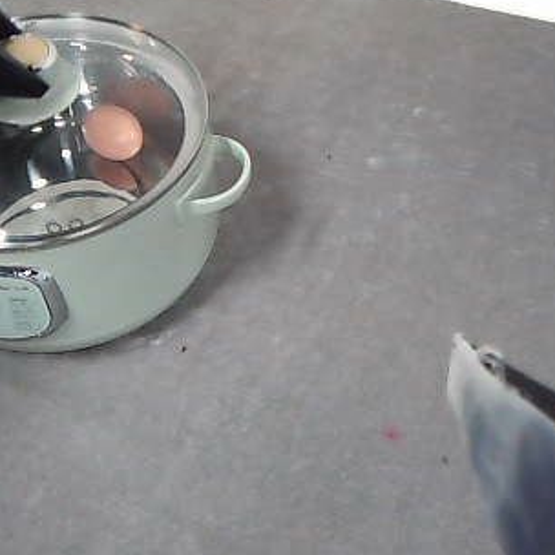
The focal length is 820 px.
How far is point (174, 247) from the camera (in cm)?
56.4
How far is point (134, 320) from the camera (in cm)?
57.6
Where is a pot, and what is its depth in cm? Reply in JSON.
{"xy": [42, 243], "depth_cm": 50.3}
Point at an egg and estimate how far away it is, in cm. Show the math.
Location: (112, 128)
Edge pixels: (83, 132), (141, 132)
Size in the image = 141 − 83 = 58 px
Actual size ≈ 4.9 cm
Distance = focal length × actual size ÷ size in the image = 820 × 4.9 ÷ 58 = 69.3 cm
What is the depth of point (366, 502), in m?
0.518
